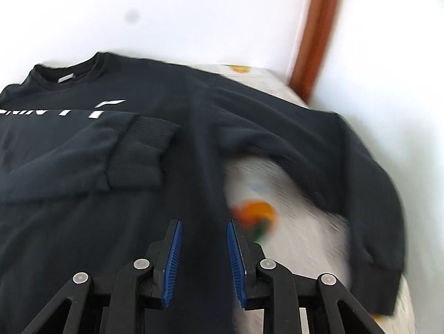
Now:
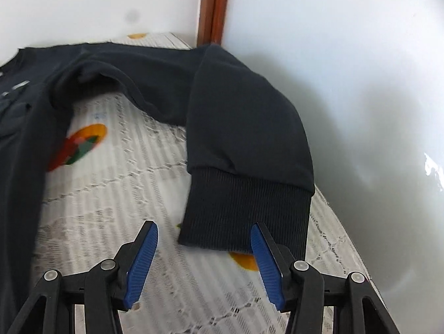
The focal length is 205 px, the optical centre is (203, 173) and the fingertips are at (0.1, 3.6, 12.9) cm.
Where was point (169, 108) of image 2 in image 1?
[328, 195]
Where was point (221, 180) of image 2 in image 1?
[375, 274]
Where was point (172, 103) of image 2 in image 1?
[326, 186]
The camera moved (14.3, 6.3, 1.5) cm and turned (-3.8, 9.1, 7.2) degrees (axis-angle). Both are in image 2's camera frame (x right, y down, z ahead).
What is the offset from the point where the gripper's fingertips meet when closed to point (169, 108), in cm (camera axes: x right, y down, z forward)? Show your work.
Match in image 1: (328, 195)
Lens distortion: too large to triangulate
Estimated depth ≈ 20.4 cm
Right of the camera ≈ -3.6 cm
Down from the camera ≈ -6.8 cm
Offset = (right, down, depth) - fingertips = (-3.6, -6.8, 20.4) - (0.1, 3.6, 12.9) = (-3.7, -10.4, 7.5) cm
Between the fingers? no
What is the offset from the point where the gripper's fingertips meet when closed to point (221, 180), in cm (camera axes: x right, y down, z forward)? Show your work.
Match in image 1: (375, 274)
Lens distortion: too large to triangulate
Estimated depth ≈ 15.0 cm
Right of the camera = (x - centre x) · depth / focal length = (221 - 203) · 15.0 / 205 = 1.3 cm
Down from the camera = (y - centre y) · depth / focal length = (180 - 173) · 15.0 / 205 = 0.5 cm
Offset = (right, down, depth) - fingertips = (1.3, 0.5, 15.0) - (0.1, 3.6, 12.9) = (1.2, -3.1, 2.1) cm
Between the fingers? no
